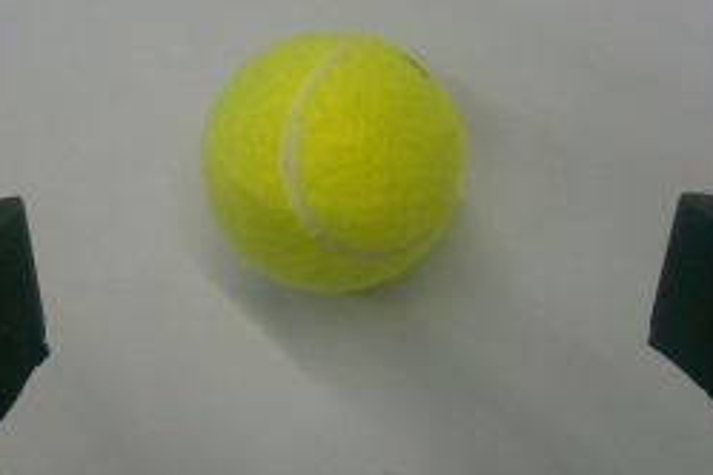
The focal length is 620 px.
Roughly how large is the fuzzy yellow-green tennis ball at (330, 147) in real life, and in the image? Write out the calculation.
Real span ≈ 6.0 cm
Edge pixels: (330, 35), (330, 290)
Span in the image = 290 − 35 = 255 px
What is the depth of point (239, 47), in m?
0.236
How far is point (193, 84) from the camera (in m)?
0.232
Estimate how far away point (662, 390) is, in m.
0.150
